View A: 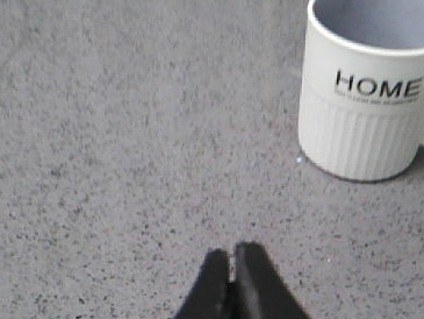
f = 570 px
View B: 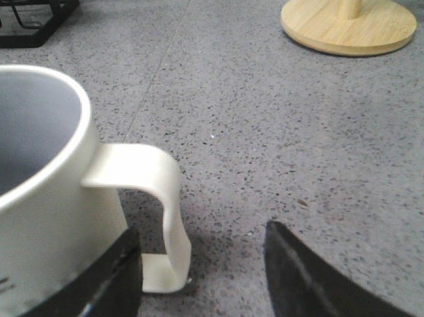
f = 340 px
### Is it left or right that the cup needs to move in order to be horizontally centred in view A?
Left

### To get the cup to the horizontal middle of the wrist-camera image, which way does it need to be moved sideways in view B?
Right

